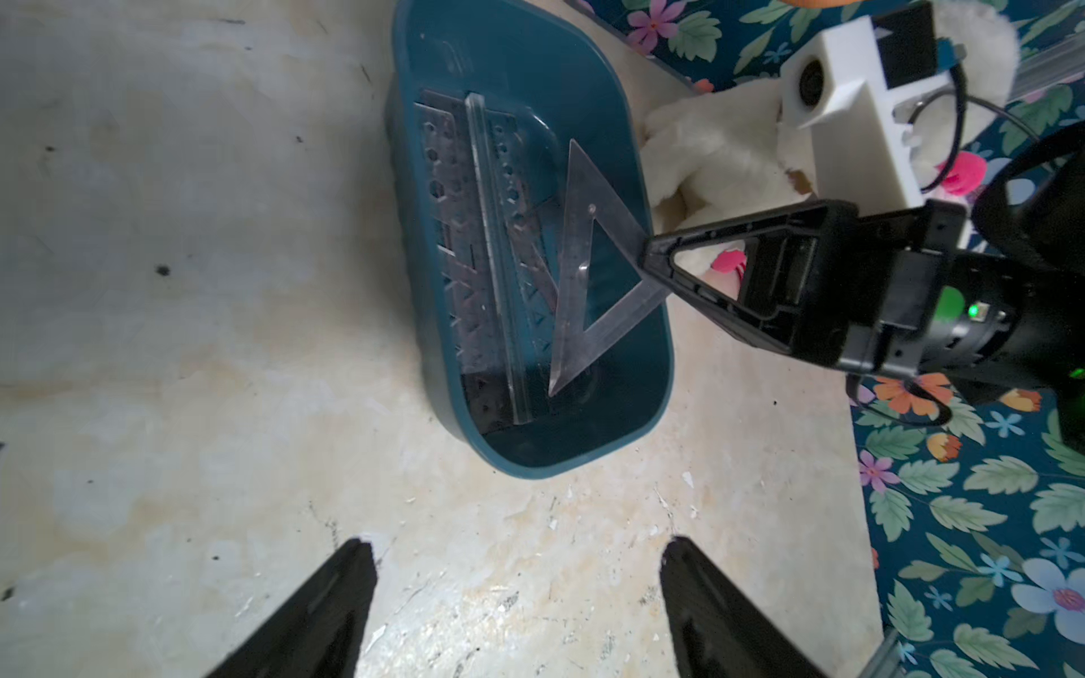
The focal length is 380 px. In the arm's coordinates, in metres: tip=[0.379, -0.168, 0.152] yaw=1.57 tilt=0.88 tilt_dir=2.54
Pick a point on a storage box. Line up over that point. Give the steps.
Storage box: pixel (586, 454)
Where the gripper would land: (380, 489)
Error right in the image ≈ 0.090 m
Error up in the image ≈ 0.017 m
Image right, in the arm's axes = (cos(yaw), sin(yaw)) = (cos(1.57), sin(1.57)) = (0.001, 1.000)
Image up, in the arm's axes = (-sin(yaw), cos(yaw)) = (-1.000, 0.001)
Move = error right · image right + error up · image up = 0.090 · (0.001, 1.000) + 0.017 · (-1.000, 0.001) = (-0.017, 0.090) m
Goal = tip + move = (0.379, -0.168) + (-0.017, 0.090) = (0.362, -0.078) m
Distance to move = √((-0.017)² + 0.090²) = 0.092 m
Lined up to begin with (within 0.02 m)? 0.092 ≥ 0.02, so no
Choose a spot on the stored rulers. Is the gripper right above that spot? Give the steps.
Stored rulers: pixel (470, 234)
Where the gripper would land: (380, 489)
Error right in the image ≈ 0.044 m
Error up in the image ≈ 0.150 m
Image right, in the arm's axes = (cos(yaw), sin(yaw)) = (cos(1.57), sin(1.57)) = (0.001, 1.000)
Image up, in the arm's axes = (-sin(yaw), cos(yaw)) = (-1.000, 0.001)
Move = error right · image right + error up · image up = 0.044 · (0.001, 1.000) + 0.150 · (-1.000, 0.001) = (-0.150, 0.044) m
Goal = tip + move = (0.379, -0.168) + (-0.150, 0.044) = (0.229, -0.124) m
Distance to move = √((-0.150)² + 0.044²) = 0.156 m
Lined up (within 0.02 m)? 0.156 ≥ 0.02, so no
